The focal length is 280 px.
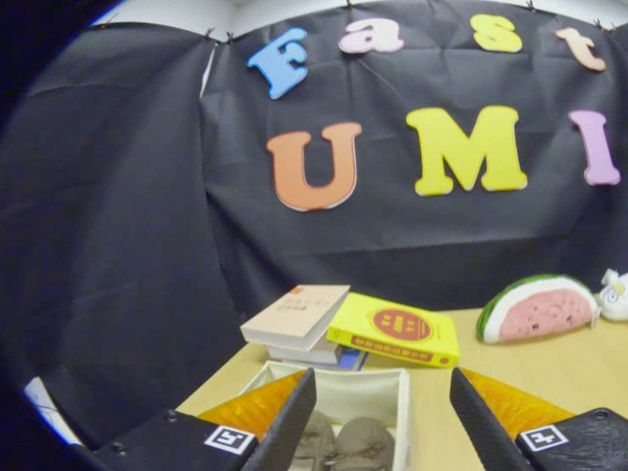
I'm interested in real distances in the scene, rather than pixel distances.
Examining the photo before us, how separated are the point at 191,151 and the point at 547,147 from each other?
1249 mm

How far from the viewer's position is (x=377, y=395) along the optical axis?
0.273m

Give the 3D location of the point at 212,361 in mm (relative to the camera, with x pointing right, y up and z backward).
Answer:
(-423, -520, -894)

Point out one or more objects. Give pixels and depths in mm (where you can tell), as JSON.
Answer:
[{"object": "watermelon-slice toy", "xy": [539, 309], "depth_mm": 414}, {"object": "yellow book", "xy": [395, 330], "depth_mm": 500}, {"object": "open white storage box", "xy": [395, 419]}]

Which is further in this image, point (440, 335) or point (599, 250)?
point (599, 250)

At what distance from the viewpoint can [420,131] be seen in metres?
0.752

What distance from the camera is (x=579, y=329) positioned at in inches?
14.86

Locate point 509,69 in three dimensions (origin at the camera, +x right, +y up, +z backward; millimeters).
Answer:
(587, 678, -588)

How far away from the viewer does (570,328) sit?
1.251ft

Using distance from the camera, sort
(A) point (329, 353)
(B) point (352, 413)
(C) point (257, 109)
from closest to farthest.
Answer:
(B) point (352, 413), (A) point (329, 353), (C) point (257, 109)

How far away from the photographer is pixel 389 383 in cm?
26.5

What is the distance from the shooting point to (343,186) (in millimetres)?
866

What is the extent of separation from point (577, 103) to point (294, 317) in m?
1.183

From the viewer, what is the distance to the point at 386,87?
76.2 centimetres

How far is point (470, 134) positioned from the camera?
27.35 inches

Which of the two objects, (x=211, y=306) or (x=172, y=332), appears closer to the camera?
(x=172, y=332)

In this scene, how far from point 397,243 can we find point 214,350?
31.81 inches

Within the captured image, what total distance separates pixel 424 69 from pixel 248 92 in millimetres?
670
